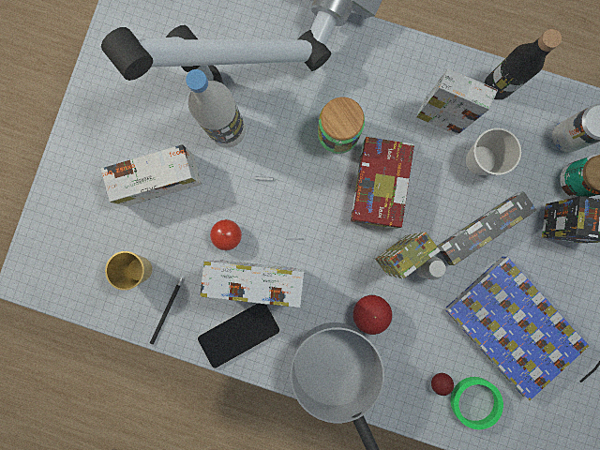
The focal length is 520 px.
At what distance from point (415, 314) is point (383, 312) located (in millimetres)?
99

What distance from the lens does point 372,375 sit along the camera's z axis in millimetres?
1023

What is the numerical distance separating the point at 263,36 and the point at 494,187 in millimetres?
563

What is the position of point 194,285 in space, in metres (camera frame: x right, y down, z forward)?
(-0.212, 0.122, 1.042)

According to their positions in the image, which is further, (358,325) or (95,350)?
(95,350)

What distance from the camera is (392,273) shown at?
3.086 feet

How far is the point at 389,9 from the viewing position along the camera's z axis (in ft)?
6.25

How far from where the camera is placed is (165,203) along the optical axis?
1.05 m

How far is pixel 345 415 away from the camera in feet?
3.13

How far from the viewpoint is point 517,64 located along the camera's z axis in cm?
90.9

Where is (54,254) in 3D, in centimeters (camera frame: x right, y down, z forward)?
(-49.6, 6.0, 104.9)

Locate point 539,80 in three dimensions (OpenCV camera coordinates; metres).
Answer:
(0.489, -0.296, 1.058)

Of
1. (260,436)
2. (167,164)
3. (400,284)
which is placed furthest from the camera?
(260,436)

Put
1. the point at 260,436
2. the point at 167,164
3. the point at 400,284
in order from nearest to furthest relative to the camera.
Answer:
the point at 167,164
the point at 400,284
the point at 260,436

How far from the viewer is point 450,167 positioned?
105.0cm

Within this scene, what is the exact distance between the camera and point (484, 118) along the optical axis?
3.460ft

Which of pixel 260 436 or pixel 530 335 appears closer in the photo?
pixel 530 335

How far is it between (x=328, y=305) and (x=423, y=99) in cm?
46.0

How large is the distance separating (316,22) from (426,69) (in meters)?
0.25

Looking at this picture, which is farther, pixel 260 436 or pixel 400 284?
pixel 260 436

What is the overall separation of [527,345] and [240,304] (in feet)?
1.85

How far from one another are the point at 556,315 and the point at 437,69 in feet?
1.77

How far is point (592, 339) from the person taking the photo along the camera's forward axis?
1026 mm
